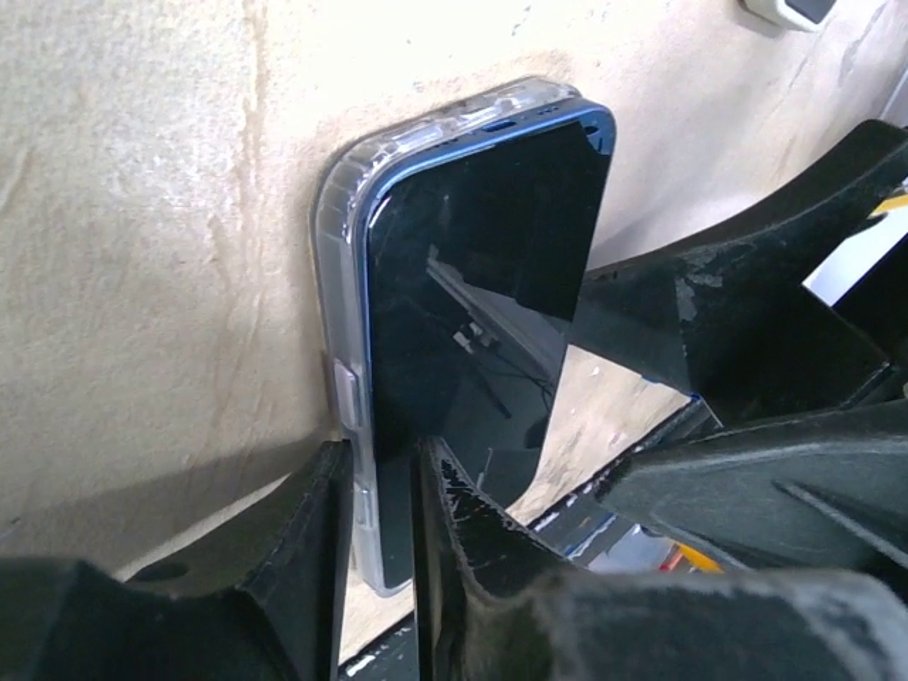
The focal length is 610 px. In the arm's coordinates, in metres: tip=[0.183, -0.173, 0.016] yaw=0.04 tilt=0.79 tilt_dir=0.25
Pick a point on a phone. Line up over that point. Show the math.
Phone: at (458, 197)
Spot straight below the gripper: (384, 449)
Error right in the picture ≈ 0.020 m
Error up in the picture ≈ 0.059 m
Picture right, in the arm's axes = (cos(yaw), sin(yaw)) = (cos(0.04), sin(0.04)) = (0.999, 0.040)
Picture up, in the arm's axes = (-sin(yaw), cos(yaw)) = (-0.040, 0.999)
Move = error right * picture right + error up * picture up = 0.020 * (0.999, 0.040) + 0.059 * (-0.040, 0.999) = (0.018, 0.060) m
Goal = tip + move = (0.183, -0.173) + (0.018, 0.060) = (0.201, -0.113) m
Length of the move = sqrt(0.018^2 + 0.060^2) = 0.063 m
Lined up to begin with (within 0.02 m)? 0.063 >= 0.02, so no
